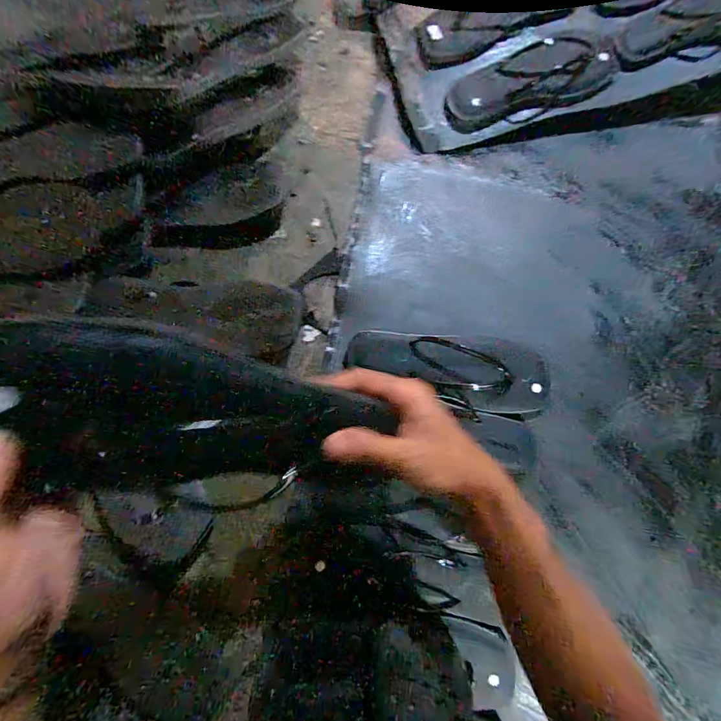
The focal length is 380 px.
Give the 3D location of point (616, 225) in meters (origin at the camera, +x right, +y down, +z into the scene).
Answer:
(0.361, -0.191, 0.533)

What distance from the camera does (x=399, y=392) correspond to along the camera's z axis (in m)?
0.279

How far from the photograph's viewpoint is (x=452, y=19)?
0.555 m

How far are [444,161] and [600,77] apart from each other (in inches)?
10.11

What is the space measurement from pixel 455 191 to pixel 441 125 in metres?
0.103

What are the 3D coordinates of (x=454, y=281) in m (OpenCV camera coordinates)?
(0.132, -0.111, 0.528)

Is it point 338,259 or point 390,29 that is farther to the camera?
point 390,29

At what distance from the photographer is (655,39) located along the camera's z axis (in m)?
0.556

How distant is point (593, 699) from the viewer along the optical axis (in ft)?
0.992

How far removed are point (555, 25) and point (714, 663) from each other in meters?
0.764

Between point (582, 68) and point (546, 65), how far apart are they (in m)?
0.051

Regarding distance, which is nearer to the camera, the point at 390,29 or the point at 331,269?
the point at 331,269

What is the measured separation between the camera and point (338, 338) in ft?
1.681

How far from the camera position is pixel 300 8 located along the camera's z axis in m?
0.616

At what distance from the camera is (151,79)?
497mm

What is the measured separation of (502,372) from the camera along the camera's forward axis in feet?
1.620

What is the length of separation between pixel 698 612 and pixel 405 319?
1.339ft

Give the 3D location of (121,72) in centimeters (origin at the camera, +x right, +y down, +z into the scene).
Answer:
(-31.0, -37.4, 49.0)

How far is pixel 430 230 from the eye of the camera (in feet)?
1.779

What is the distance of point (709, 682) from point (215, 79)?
85.5 centimetres
